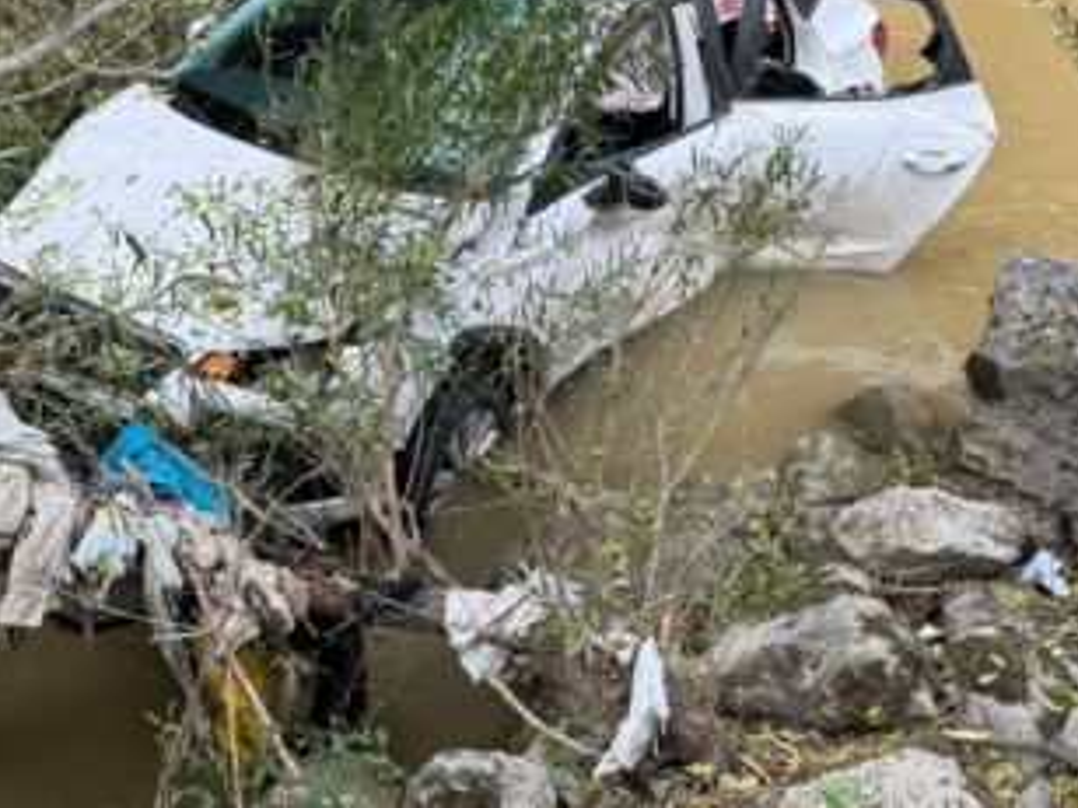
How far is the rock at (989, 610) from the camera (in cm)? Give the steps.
Opposite edges: (940, 620), (1034, 622)
Physical size: about 25.3 cm
Apparent size = sqrt((1034 - 940)^2 + (622 - 620)^2) = 94 px
Focal length: about 1640 px
Distance from the camera = focal length * physical size / apparent size = 1640 * 25.3 / 94 = 441.4 cm
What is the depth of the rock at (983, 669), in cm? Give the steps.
Opposite edges: (944, 654), (1031, 654)
Physical size: about 21.8 cm
Apparent size = 1031 - 944 = 87 px
Distance from the camera = focal length * physical size / apparent size = 1640 * 21.8 / 87 = 410.9 cm
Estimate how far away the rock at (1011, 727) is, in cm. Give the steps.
Opposite edges: (957, 716), (1048, 716)
Physical size: about 22.3 cm
Apparent size = 1048 - 957 = 91 px
Distance from the camera = focal length * physical size / apparent size = 1640 * 22.3 / 91 = 401.9 cm
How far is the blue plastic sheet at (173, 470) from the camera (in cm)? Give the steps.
Opposite edges: (114, 437), (228, 521)
Physical size: about 37.2 cm
Apparent size = sqrt((228 - 114)^2 + (521 - 437)^2) = 142 px
Distance from the camera = focal length * physical size / apparent size = 1640 * 37.2 / 142 = 429.6 cm
